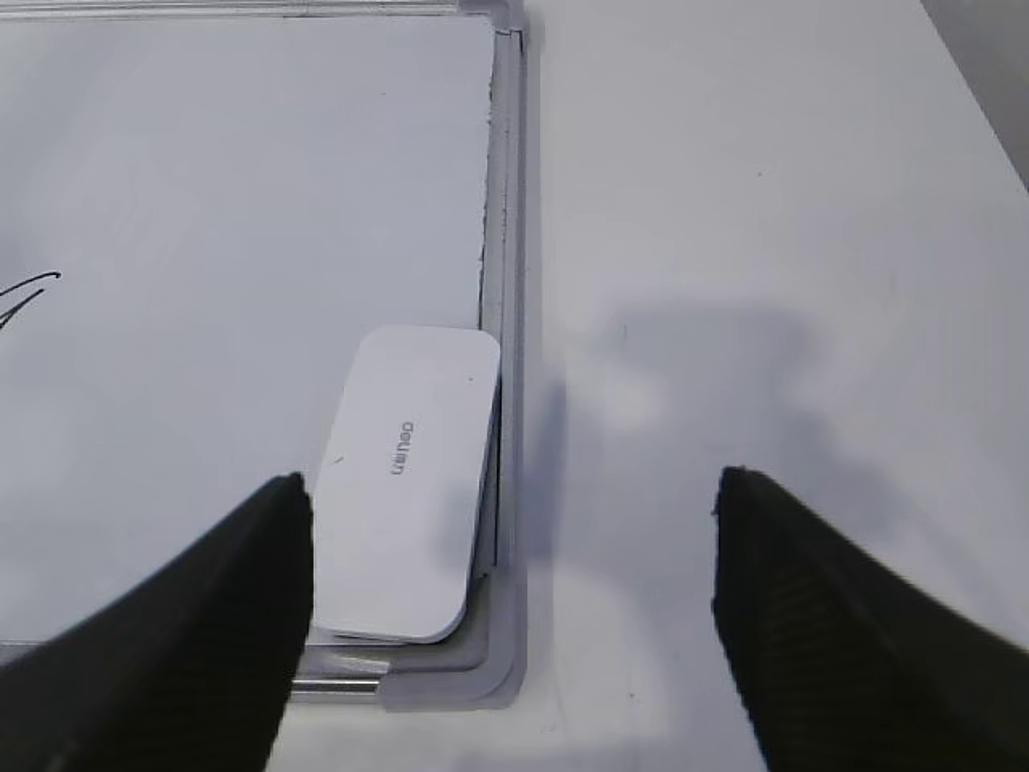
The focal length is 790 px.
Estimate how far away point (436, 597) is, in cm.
26.7
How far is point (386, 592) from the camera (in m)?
0.268
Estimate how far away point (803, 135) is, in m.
0.459
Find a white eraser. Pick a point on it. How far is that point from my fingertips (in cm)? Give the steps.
Where the fingertips would meet: at (510, 522), depth ≈ 12.1 cm
White eraser: at (397, 491), depth ≈ 29.3 cm
Forward = object depth - fingertip depth = 29.3 - 12.1 = 17.2 cm
Right of the fingertips ≈ -4.4 cm
Down from the fingertips ≈ 2.5 cm
Total distance = √(forward² + right² + down²) = √(17.2² + (-4.4)² + 2.5²) = 17.9 cm
